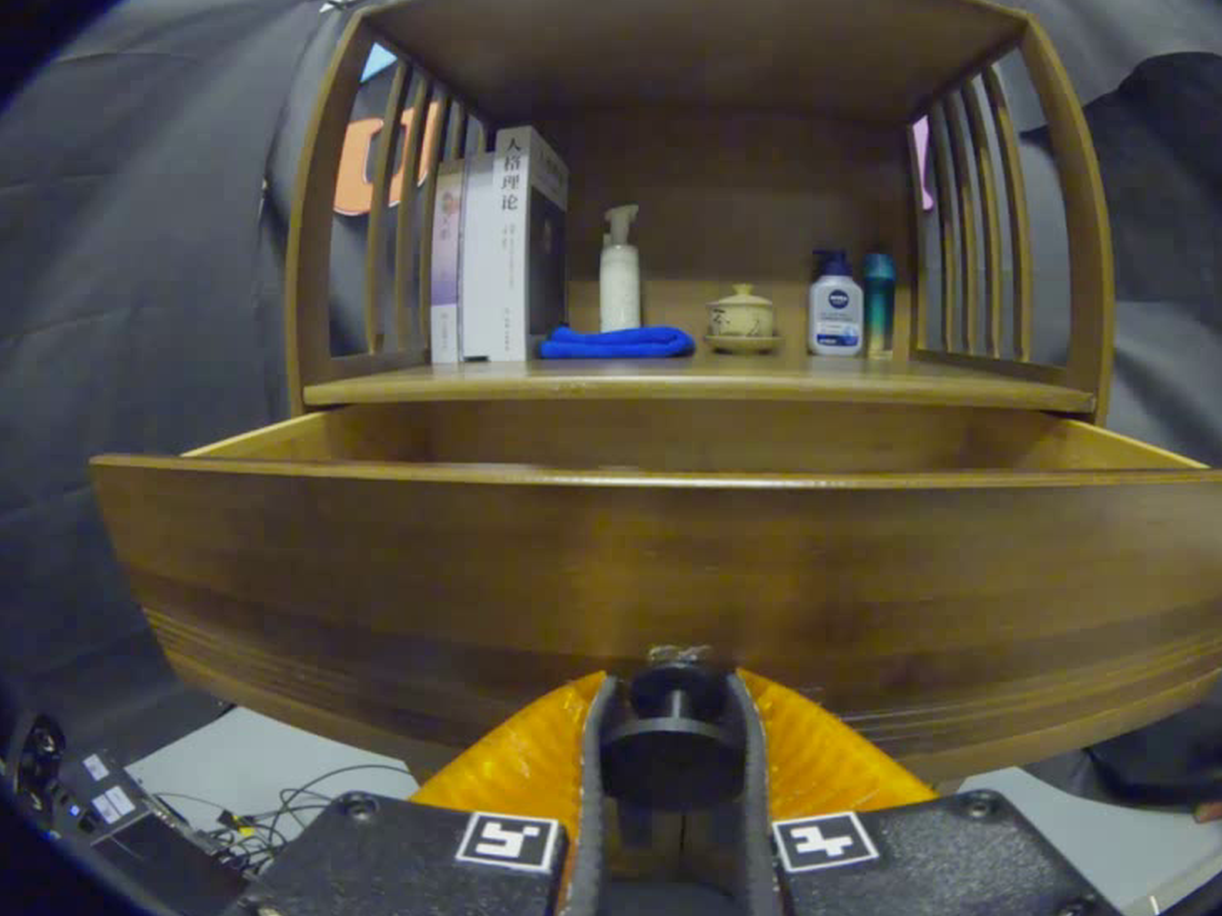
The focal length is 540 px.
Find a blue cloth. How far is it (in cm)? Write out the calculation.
Position in the image: (624, 343)
Opposite edges: (544, 342), (692, 342)
Span in pixels = 692 − 544 = 148 px
Actual span ≈ 14.4 cm
Depth = focal length × actual span ÷ span in pixels = 540 × 14.4 ÷ 148 = 52.5 cm
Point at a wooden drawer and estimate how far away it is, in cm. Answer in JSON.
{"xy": [980, 569], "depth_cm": 13.9}
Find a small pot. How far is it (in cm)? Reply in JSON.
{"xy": [743, 315], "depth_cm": 54.9}
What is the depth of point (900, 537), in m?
0.136
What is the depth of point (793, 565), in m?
0.139
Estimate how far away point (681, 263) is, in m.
0.609
